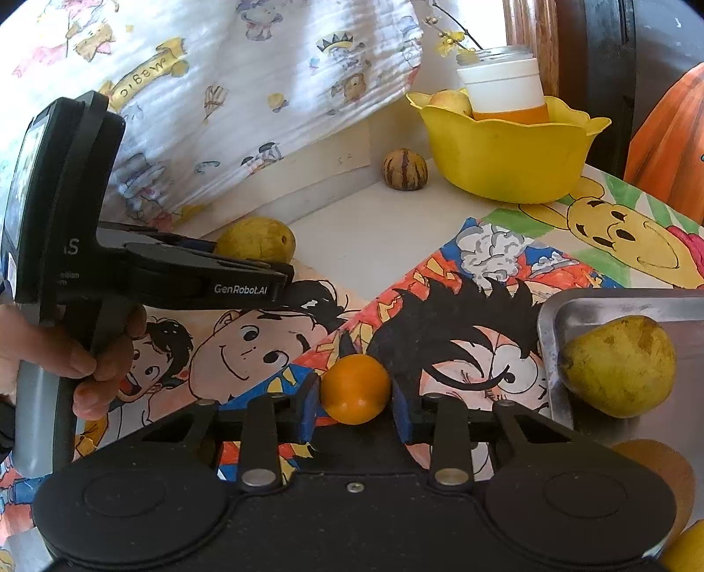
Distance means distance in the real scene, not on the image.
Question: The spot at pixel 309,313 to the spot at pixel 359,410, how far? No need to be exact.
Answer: 4 inches

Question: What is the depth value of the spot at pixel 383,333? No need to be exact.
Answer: 8 inches

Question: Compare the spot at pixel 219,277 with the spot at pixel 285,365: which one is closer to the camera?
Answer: The spot at pixel 219,277

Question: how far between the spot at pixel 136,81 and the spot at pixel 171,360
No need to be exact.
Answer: 8 inches

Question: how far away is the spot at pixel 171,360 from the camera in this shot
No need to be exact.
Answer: 8 inches

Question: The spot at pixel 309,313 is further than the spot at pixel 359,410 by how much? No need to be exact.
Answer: 3 inches

